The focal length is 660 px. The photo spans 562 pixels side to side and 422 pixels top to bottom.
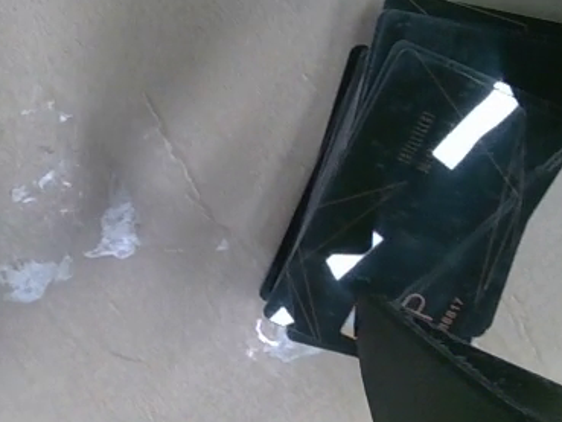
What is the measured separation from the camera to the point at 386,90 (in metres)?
0.176

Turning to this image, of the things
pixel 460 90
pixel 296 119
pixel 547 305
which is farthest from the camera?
pixel 547 305

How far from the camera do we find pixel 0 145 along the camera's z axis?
0.196 meters

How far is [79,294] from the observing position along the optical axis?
0.214m

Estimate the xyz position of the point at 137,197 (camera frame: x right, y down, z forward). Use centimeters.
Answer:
(-4.6, -0.4, 20.4)

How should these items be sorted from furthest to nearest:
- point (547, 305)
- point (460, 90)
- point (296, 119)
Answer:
point (547, 305), point (296, 119), point (460, 90)

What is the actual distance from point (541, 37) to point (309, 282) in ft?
0.289

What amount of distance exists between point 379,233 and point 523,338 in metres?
0.074

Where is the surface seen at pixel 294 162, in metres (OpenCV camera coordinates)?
(0.004, -0.015, 0.203)

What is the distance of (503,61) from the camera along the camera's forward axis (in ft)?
0.576

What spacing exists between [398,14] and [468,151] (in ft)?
0.134

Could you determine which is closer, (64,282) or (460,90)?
(460,90)

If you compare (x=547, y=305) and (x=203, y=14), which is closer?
(x=203, y=14)

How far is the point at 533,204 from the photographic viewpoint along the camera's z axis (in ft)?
0.616

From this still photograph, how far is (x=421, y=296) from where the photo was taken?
195mm

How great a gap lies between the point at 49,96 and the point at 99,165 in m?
0.026

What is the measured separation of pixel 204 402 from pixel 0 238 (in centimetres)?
9.1

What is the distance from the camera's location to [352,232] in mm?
187

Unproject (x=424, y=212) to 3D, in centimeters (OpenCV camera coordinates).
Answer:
(3.8, 0.0, 18.6)

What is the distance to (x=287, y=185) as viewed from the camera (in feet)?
0.675

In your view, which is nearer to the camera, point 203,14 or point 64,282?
point 203,14

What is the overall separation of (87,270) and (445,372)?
14.1 centimetres

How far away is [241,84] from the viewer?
195 millimetres
